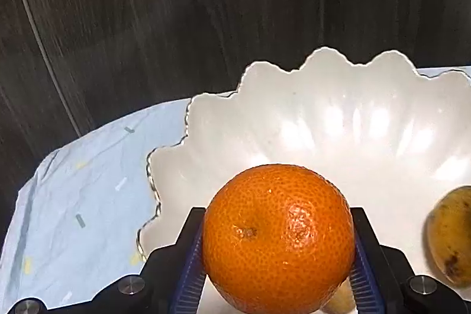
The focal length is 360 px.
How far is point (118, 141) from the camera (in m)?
0.333
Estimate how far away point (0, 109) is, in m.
0.301
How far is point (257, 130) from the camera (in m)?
0.291
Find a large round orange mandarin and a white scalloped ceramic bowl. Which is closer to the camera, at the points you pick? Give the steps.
Large round orange mandarin: pixel (278, 249), depth ≈ 8.6 cm
White scalloped ceramic bowl: pixel (397, 136), depth ≈ 30.3 cm
Compare the depths: 8.6 < 30.3
Answer: large round orange mandarin
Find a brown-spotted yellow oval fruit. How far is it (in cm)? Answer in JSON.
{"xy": [459, 227], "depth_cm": 20.4}
